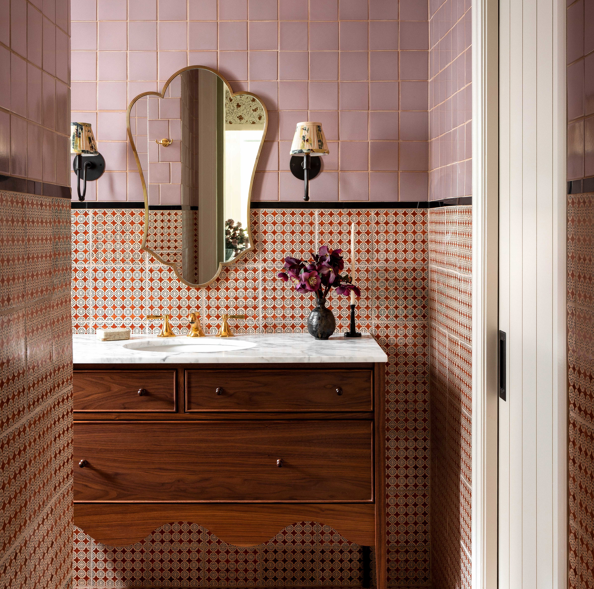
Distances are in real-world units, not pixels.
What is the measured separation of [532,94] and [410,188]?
122 cm

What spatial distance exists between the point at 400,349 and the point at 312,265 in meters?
0.56

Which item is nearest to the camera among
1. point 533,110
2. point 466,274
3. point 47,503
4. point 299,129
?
point 47,503

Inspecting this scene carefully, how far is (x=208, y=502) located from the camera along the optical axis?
220 centimetres

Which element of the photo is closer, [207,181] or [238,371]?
[238,371]

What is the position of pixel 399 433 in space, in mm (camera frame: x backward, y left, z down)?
(-2698, -440, 594)

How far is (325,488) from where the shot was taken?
2190 millimetres

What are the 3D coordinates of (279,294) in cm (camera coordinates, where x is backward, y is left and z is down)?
(-271, 8, 0)

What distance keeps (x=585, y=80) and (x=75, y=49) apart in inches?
86.2

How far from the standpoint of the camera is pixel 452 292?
2220 mm

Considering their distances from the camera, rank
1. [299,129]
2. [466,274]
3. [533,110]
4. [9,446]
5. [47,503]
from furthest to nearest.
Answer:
[299,129] > [466,274] > [533,110] > [47,503] > [9,446]

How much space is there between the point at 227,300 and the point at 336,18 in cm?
126

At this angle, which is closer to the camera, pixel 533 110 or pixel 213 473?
pixel 533 110

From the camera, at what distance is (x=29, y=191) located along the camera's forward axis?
0.99 meters

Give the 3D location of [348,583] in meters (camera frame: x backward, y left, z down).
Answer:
(-2.71, -0.22, 1.24)

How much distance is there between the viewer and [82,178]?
2673mm

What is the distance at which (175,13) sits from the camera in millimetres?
2645

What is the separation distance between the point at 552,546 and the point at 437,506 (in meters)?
1.27

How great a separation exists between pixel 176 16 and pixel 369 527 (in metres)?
2.15

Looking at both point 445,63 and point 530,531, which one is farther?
point 445,63

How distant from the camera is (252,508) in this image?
2201 mm

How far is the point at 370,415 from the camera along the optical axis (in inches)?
85.5

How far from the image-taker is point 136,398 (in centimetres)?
220
